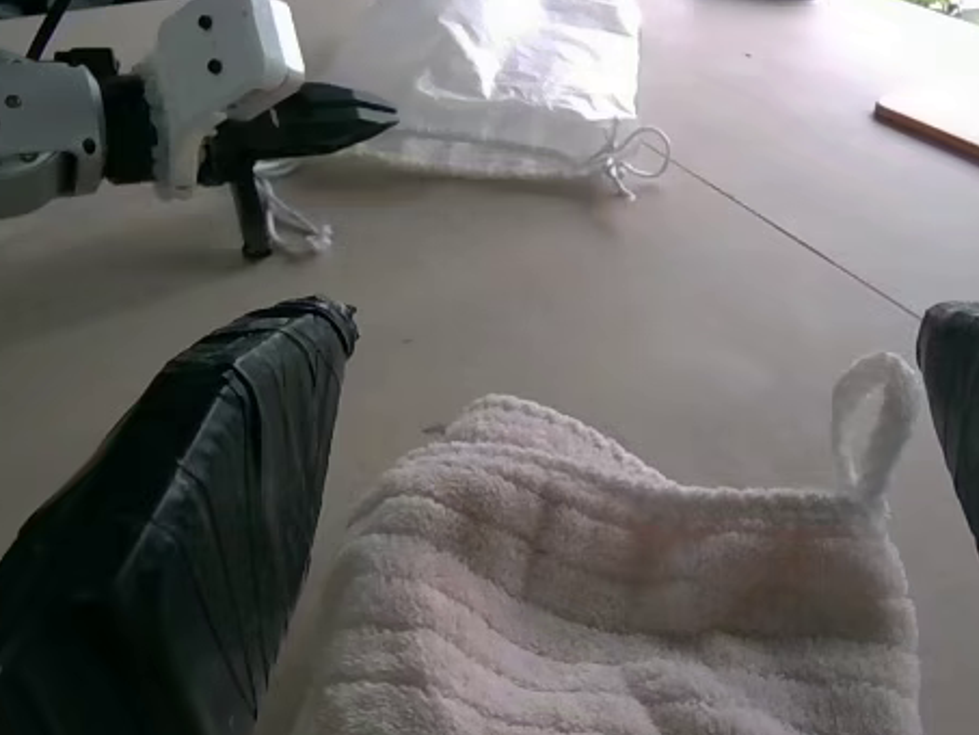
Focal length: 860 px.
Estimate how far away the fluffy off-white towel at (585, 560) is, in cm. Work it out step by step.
Physical size ~ 13.3 cm
Opposite edges: (338, 560), (897, 560)
Apparent size = 897 - 338 = 559 px
Depth = focal length * physical size / apparent size = 860 * 13.3 / 559 = 20.5 cm
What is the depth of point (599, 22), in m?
0.540
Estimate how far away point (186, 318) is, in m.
0.347
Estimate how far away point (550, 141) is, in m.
0.446
